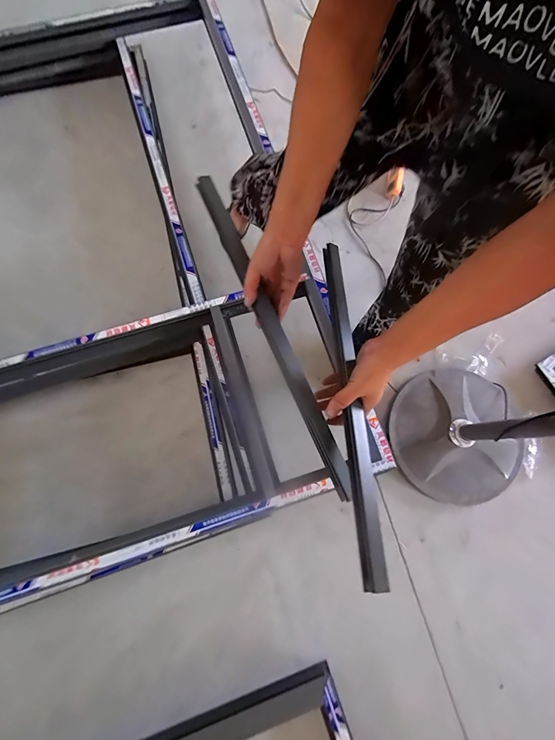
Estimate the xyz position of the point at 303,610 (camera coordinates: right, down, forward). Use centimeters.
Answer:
(7.8, 72.9, 101.6)

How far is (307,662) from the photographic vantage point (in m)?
0.957

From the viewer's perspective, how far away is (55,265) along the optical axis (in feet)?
4.519

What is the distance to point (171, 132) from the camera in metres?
1.469

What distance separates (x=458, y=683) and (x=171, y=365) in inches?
52.64

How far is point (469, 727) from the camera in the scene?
943 millimetres

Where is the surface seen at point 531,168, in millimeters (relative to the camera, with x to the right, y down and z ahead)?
(330, -262, 435)

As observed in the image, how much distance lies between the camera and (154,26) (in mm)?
1503

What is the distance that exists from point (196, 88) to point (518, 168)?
1.629 m

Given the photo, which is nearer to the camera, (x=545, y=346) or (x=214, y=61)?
(x=545, y=346)

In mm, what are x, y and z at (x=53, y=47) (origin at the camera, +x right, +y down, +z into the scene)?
(-952, -1373, 1422)

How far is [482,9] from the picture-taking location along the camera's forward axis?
0.217m

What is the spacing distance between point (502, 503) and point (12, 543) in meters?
1.688

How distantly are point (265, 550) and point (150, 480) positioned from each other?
44.2cm

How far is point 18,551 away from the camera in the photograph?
117.7 centimetres

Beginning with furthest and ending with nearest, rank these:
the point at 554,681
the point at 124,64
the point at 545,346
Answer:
the point at 124,64 > the point at 545,346 > the point at 554,681

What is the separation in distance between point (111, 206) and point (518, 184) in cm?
151.0

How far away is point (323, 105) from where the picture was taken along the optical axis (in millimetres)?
382

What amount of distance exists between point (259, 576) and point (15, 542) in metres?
0.880

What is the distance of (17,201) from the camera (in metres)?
1.542

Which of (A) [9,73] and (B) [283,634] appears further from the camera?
(A) [9,73]

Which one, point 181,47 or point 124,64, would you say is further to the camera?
point 181,47

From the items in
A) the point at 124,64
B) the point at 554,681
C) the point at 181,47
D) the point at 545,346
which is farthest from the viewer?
the point at 181,47
